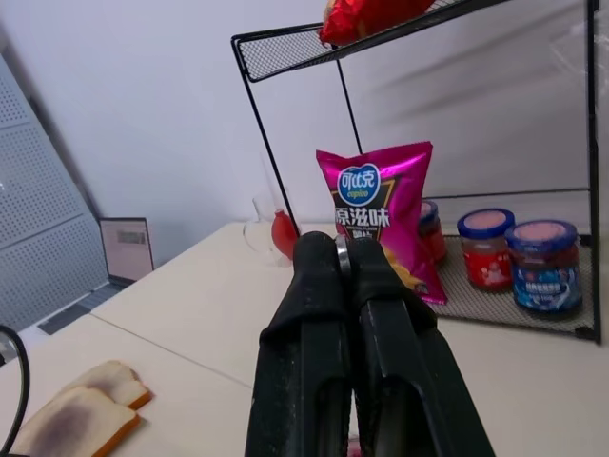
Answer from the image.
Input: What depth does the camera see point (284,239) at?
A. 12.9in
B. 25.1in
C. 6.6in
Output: B.
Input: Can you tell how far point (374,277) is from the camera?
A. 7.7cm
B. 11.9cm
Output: A.
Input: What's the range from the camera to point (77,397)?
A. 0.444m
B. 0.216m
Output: A.
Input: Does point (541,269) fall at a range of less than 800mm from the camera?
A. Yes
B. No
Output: A.
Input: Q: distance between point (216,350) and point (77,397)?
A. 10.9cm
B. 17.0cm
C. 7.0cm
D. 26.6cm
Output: B.
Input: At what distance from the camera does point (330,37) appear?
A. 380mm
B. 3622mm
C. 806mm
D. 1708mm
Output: A.
